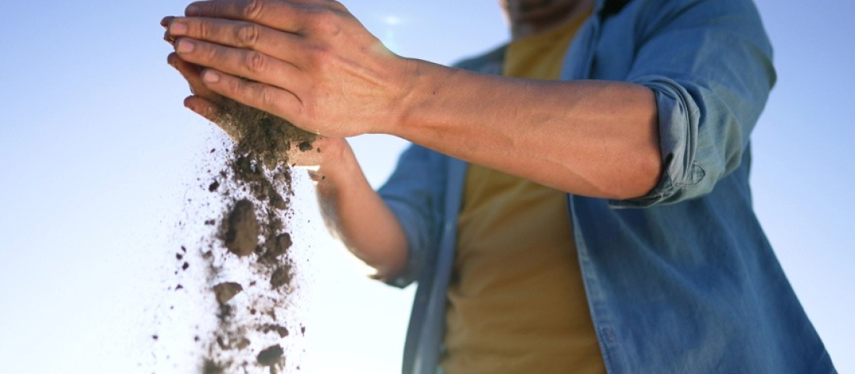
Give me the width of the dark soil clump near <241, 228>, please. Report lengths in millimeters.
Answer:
24 mm or so.
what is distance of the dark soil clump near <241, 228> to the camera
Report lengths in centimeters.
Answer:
That's 78 cm.
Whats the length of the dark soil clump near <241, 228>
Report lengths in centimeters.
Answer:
That's around 4 cm.
